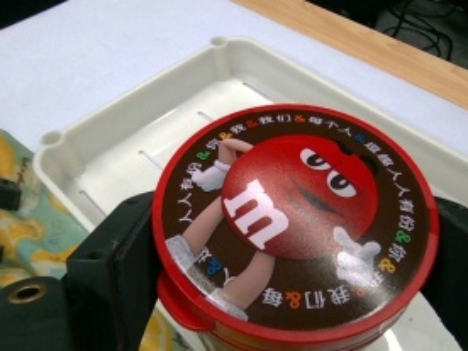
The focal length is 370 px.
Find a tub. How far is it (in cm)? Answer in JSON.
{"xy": [295, 229], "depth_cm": 8.1}
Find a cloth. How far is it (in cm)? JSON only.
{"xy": [4, 216], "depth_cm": 23.4}
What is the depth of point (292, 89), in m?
0.316
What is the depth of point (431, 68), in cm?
38.4
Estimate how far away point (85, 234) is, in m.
0.217
